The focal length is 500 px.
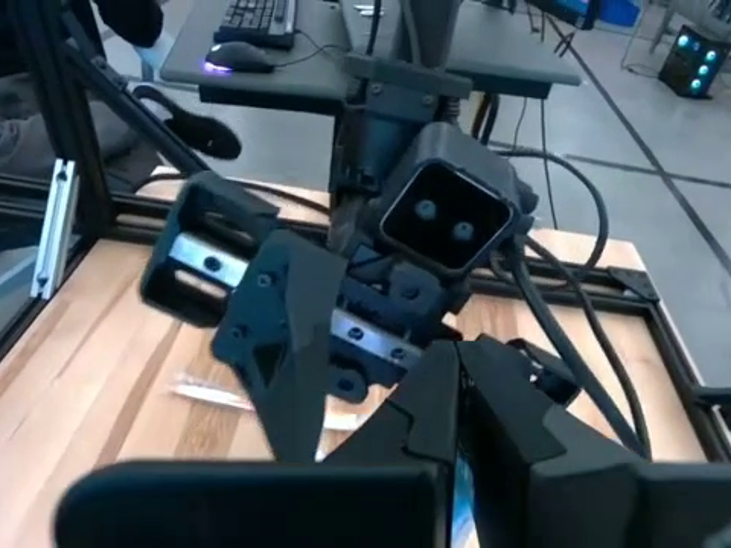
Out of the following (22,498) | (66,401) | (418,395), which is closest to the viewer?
(418,395)

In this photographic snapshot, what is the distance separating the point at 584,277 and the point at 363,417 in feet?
1.275

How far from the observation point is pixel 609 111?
141.65 inches

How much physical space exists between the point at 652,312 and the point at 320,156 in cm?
207.0

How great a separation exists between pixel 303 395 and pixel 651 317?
63.9 centimetres

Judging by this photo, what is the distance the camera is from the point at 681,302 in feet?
6.685

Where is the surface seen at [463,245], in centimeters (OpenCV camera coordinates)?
(4.1, -1.2, 20.1)

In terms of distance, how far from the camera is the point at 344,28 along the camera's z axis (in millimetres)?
1131

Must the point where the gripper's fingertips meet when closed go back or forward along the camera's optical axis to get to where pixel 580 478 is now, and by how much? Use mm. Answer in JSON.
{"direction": "back", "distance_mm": 63}

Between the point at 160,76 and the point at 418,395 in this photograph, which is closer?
the point at 418,395

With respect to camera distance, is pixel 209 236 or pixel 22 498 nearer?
pixel 209 236

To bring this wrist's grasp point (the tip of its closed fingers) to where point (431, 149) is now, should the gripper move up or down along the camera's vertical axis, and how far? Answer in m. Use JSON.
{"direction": "up", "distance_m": 0.065}

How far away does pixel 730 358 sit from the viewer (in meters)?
1.821

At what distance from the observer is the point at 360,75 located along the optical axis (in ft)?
0.800

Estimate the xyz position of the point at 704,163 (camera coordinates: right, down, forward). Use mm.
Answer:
(2307, -754, 3165)

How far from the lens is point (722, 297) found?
210.5 centimetres

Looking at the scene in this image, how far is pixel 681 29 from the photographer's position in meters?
4.100

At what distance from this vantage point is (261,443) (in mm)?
459

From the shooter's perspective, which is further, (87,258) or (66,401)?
(87,258)

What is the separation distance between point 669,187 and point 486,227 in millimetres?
3195

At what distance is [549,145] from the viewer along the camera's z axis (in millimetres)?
3019

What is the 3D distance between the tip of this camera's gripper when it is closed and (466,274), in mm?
105

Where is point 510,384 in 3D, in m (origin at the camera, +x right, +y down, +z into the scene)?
(0.024, 0.018, 0.080)

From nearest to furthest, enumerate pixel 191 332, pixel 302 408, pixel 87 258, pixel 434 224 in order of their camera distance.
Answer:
pixel 302 408, pixel 434 224, pixel 191 332, pixel 87 258

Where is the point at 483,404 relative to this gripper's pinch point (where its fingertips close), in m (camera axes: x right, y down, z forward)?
(-0.001, 0.002, -0.031)

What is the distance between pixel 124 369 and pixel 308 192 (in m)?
0.368

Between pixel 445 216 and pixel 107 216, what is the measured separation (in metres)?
0.548
